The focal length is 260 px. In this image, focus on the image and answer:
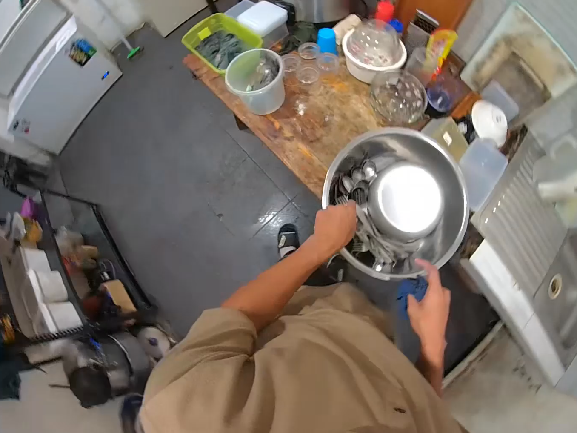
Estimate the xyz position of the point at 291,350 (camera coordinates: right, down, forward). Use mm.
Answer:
(1, 150, 266)

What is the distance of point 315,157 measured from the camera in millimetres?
785

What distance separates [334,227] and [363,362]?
11.66 inches

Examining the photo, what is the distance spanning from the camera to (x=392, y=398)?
0.215 meters

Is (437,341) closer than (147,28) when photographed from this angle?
Yes

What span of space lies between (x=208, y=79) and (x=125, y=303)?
1.262m

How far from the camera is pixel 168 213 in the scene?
1.585 metres

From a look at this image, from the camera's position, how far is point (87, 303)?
1.022 meters

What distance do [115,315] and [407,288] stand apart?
1429 millimetres

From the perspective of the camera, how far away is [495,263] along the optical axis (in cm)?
61.7

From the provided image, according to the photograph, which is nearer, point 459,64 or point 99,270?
point 459,64

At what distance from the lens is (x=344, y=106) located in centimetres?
78.8

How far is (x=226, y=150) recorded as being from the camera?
1.635 metres

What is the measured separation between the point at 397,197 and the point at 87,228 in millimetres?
2073

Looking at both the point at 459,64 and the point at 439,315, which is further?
the point at 459,64

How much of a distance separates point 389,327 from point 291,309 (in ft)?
0.758

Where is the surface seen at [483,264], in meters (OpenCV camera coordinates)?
(0.588, 0.155, 0.626)

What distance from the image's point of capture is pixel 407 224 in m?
0.602

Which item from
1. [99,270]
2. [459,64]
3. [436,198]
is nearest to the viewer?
[436,198]

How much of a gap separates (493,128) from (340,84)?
53.5cm

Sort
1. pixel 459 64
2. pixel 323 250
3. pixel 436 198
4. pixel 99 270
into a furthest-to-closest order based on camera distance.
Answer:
pixel 99 270 > pixel 459 64 > pixel 436 198 > pixel 323 250

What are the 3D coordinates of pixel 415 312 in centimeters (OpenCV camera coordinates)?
(23.3, 18.2, 42.2)

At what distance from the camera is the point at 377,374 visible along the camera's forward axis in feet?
0.888
